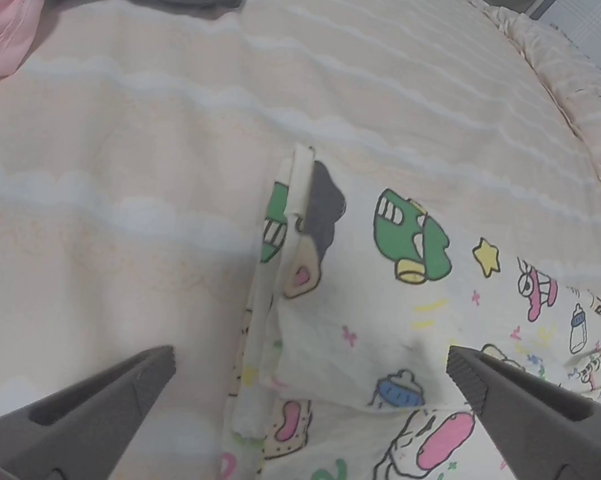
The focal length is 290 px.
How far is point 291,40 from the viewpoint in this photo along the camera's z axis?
0.620ft

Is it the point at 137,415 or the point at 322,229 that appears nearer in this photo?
the point at 137,415

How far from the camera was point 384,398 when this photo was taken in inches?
3.78

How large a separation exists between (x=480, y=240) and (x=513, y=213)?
0.096 m

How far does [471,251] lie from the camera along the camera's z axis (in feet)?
0.466

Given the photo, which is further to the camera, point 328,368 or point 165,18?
point 165,18

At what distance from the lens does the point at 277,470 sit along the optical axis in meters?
0.085

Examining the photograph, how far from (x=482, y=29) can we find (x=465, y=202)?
696 millimetres

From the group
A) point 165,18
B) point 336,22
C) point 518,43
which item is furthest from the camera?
point 518,43

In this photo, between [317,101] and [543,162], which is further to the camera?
[543,162]

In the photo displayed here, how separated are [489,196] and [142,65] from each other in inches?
9.96

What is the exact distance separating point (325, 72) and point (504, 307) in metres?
0.192

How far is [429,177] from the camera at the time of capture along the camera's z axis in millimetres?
178

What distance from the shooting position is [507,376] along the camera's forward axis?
0.064m

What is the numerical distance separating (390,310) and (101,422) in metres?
0.104

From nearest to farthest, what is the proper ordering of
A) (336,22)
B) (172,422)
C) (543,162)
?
(172,422), (336,22), (543,162)

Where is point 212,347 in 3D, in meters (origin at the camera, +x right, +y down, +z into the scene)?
(-0.031, 0.038, 0.098)

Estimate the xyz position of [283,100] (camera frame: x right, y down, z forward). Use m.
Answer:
(-0.010, -0.081, 0.157)

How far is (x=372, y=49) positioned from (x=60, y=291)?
28.6 cm

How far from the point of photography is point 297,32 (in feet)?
0.649

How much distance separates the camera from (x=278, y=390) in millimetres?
97

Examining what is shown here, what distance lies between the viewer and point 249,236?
4.67 inches

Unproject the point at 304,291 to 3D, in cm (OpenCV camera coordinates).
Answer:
(0.1, 1.9, 10.5)
